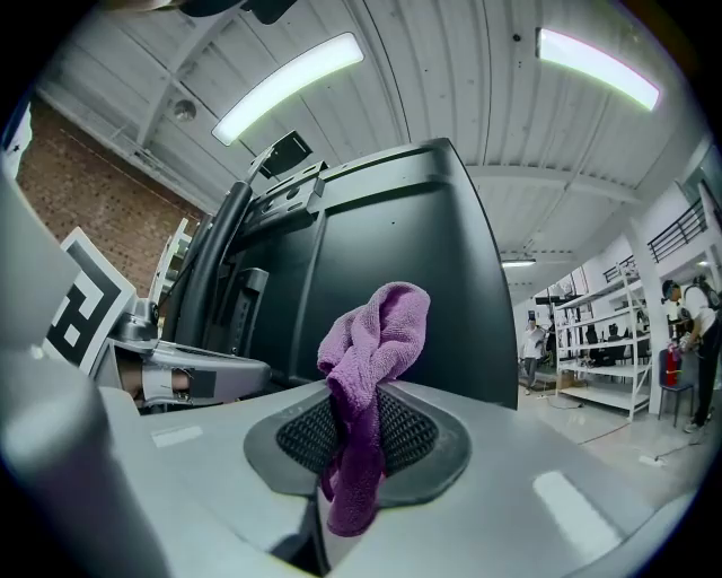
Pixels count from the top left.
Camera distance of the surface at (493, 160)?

118.1cm

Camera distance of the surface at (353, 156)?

139.0cm

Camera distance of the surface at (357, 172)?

36.4cm

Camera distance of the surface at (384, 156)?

34.9cm

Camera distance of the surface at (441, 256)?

20.7cm

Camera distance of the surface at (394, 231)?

25.0cm

